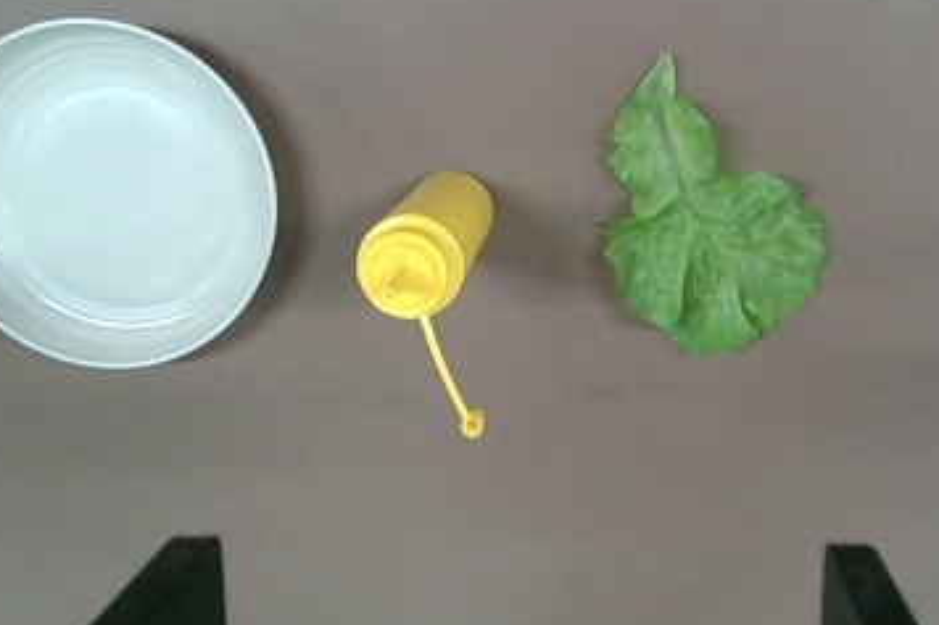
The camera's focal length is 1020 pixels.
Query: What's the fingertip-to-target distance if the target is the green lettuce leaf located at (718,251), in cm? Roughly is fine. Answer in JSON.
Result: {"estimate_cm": 42}
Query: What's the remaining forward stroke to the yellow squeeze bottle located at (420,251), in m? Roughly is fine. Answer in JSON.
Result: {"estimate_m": 0.28}
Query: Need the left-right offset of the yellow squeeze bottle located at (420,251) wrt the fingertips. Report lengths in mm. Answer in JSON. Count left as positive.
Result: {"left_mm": 63}
